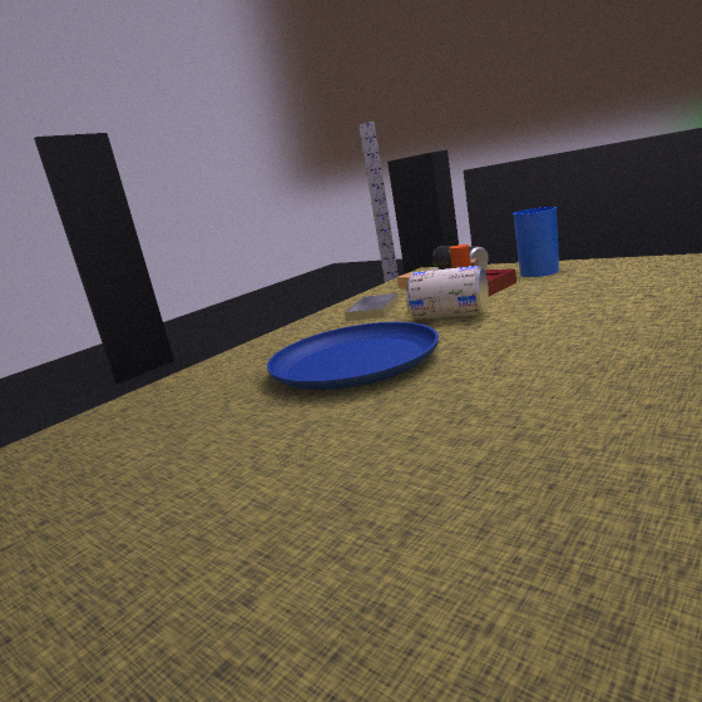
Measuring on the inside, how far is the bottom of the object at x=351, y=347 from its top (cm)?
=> 1.8 centimetres
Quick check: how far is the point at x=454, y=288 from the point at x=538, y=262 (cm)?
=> 27.9 centimetres
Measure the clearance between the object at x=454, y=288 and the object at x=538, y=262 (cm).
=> 19.8 centimetres
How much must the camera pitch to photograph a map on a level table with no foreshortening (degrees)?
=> 73°
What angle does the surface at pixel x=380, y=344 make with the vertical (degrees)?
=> 89°
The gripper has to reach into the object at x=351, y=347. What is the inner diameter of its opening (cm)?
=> 21.6 centimetres
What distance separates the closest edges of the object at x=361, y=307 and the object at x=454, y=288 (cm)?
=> 6.4 centimetres
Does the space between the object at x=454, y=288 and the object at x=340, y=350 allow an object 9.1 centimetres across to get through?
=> no
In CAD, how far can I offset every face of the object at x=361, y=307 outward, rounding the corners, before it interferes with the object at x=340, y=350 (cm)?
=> 11.3 centimetres
